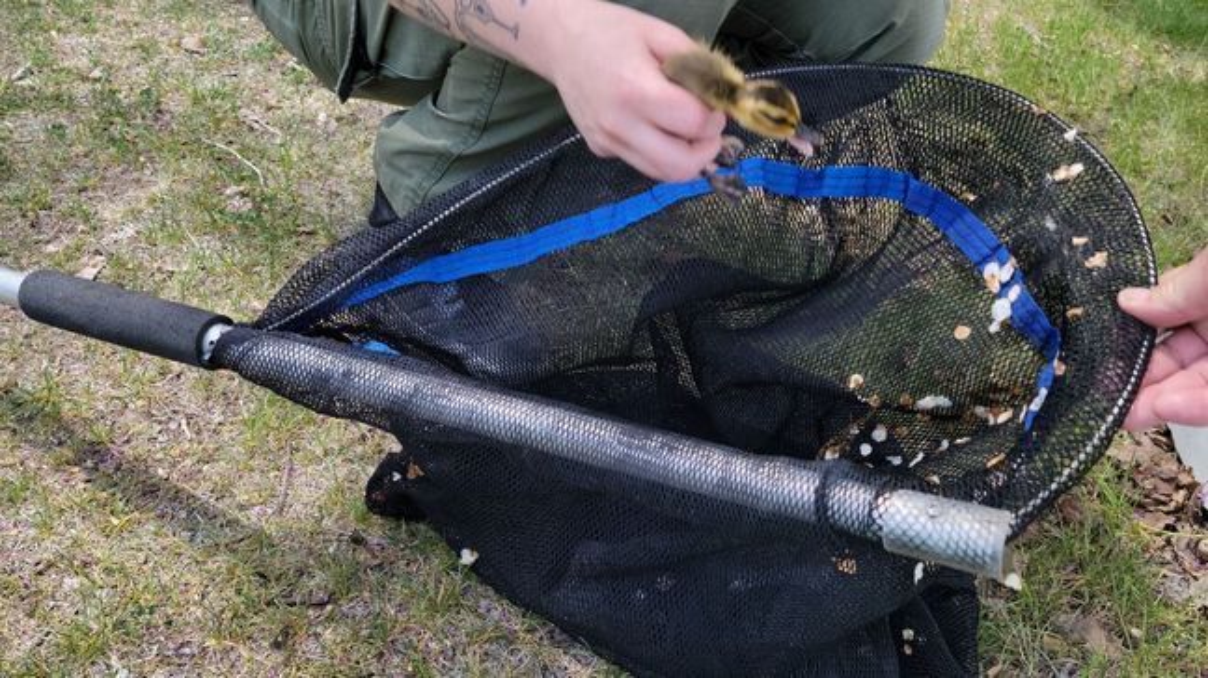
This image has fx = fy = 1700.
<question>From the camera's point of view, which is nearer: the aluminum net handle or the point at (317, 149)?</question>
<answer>The aluminum net handle, it seems.</answer>
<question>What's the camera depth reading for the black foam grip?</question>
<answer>Close to 112.3 centimeters.</answer>
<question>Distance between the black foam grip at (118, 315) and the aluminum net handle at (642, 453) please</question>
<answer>37.2 centimeters</answer>
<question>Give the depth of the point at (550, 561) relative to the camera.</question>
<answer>About 117.6 centimeters.</answer>
